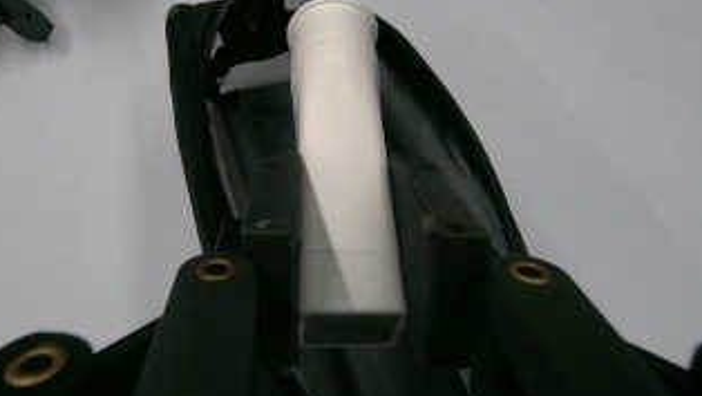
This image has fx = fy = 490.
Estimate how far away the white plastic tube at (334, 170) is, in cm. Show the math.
Actual size ≈ 1.7 cm
Opposite edges: (302, 172), (387, 168)
Apparent size = √((387 - 302)² + (172 - 168)²) = 85 px
Depth = focal length · actual size / apparent size = 490 · 1.7 / 85 = 9.8 cm
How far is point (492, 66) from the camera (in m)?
0.24
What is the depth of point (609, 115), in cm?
22.0
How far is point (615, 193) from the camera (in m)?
0.20
